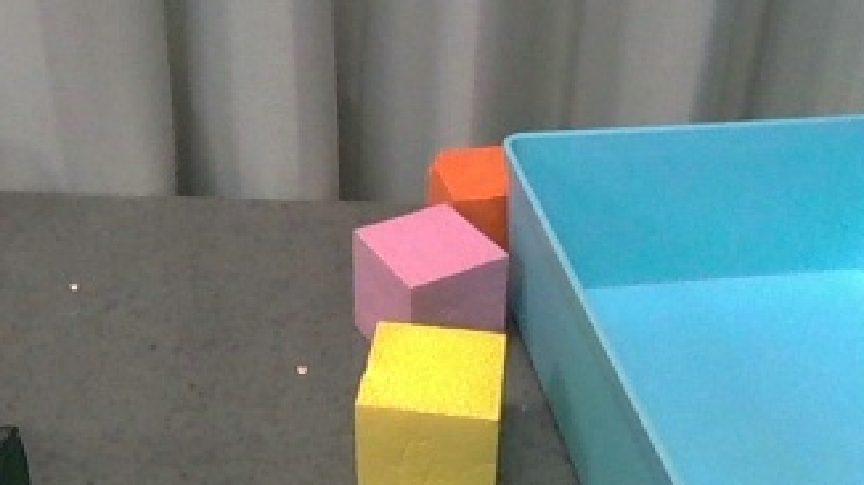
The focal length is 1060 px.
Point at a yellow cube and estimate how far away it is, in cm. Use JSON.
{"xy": [433, 390], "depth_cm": 43.3}
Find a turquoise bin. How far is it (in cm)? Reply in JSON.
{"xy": [751, 300], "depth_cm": 60.1}
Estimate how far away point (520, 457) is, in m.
0.493
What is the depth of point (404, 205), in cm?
71.3
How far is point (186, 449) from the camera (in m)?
0.499
